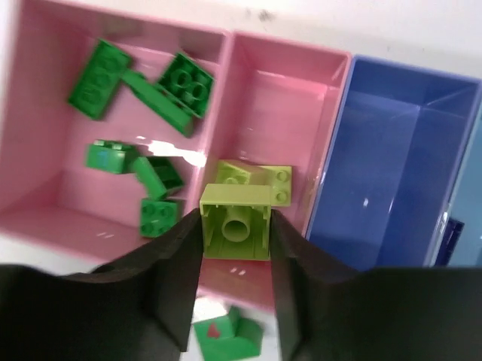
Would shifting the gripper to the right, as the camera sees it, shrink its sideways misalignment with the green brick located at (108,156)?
no

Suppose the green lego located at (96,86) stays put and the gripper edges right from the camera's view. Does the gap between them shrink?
no

